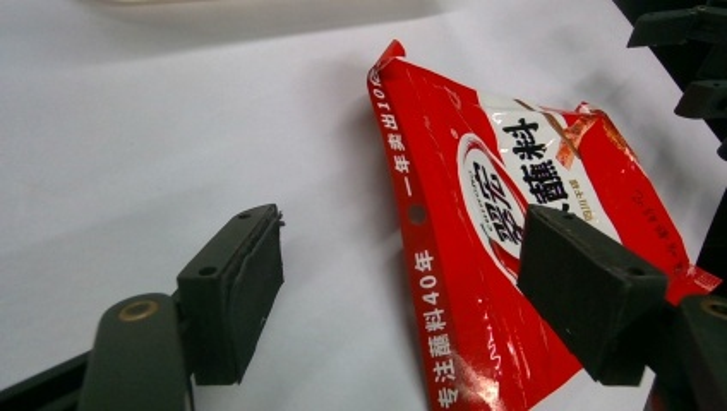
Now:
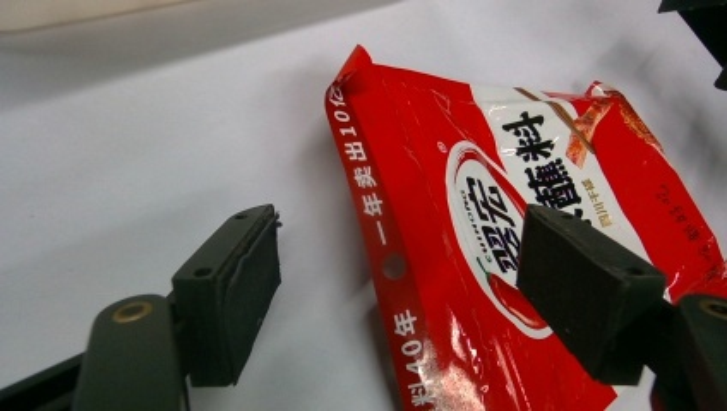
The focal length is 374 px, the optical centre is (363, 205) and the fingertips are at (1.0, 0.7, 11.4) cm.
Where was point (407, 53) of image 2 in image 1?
[426, 60]
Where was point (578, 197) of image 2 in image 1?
[566, 194]
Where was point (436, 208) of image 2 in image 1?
[449, 178]
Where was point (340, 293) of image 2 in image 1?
[372, 238]
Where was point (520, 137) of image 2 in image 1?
[517, 139]
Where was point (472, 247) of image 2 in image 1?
[477, 215]
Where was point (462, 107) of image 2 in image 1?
[470, 107]
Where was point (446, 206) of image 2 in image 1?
[457, 179]
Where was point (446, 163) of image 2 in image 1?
[457, 147]
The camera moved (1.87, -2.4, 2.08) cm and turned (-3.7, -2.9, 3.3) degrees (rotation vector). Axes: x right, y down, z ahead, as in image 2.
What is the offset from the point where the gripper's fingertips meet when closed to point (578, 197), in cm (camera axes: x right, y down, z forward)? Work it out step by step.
Match in image 1: (566, 194)
Lens distortion: small
Corrected for the turn = (566, 194) rotated by (3.7, 2.9, -3.3) degrees = (591, 156)
Disparity in y = 156 − 197 = -41 px
Pixels from centre = 156 − 205 = -49 px
Depth = (focal length × move down − pixels from centre × move ahead) ÷ disparity = (374 × (-2.4) − (-49) × 2.08) ÷ (-41) = (-897.6 − (-101.92)) ÷ (-41) = -795.68 ÷ (-41) = 19.4 cm
Right of the camera = (x − centre x) × depth ÷ focal length = (578 − 363) × 19.4 ÷ 374 = 11.2 cm
Down from the camera = (y − centre y) × depth ÷ focal length = (197 − 205) × 19.4 ÷ 374 = -0.4 cm
From the fingertips = (right, down, depth) − fingertips = (11.2, -0.4, 19.4) − (1.0, 0.7, 11.4) = (10.2, -1.1, 8.0) cm
If I closed now, would that point be between the fingertips? no
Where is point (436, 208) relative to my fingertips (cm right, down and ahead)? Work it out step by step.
Match in image 1: (449, 178)
Lens distortion: small
Corrected for the turn = (449, 178) rotated by (3.7, 2.9, -3.3) degrees = (467, 147)
Disparity in y = 147 − 208 = -61 px
Pixels from centre = 147 − 205 = -58 px
Depth = (focal length × move down − pixels from centre × move ahead) ÷ disparity = (374 × (-2.4) − (-58) × 2.08) ÷ (-61) = (-897.6 − (-120.64)) ÷ (-61) = -776.96 ÷ (-61) = 12.7 cm
Right of the camera = (x − centre x) × depth ÷ focal length = (436 − 363) × 12.7 ÷ 374 = 2.5 cm
Down from the camera = (y − centre y) × depth ÷ focal length = (208 − 205) × 12.7 ÷ 374 = 0.1 cm
From the fingertips = (right, down, depth) − fingertips = (2.5, 0.1, 12.7) − (1.0, 0.7, 11.4) = (1.5, -0.6, 1.3) cm
If I closed now, would that point be between the fingertips? maybe
